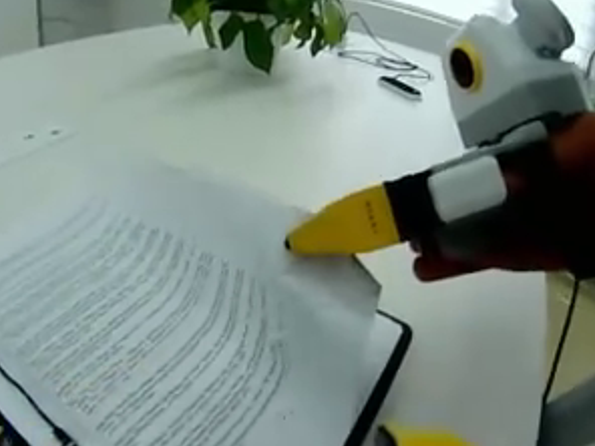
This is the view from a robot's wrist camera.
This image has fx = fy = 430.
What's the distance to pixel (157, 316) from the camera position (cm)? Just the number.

25.4

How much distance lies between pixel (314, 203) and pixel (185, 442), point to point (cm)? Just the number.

28.3

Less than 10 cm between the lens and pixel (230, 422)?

No

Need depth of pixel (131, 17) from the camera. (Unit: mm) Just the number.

2620

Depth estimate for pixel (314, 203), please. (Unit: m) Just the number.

0.429

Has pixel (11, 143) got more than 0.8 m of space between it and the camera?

No

